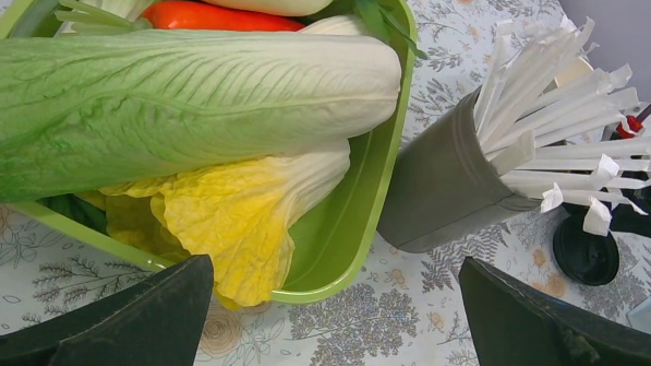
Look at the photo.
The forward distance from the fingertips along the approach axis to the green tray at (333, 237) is 0.138 meters.
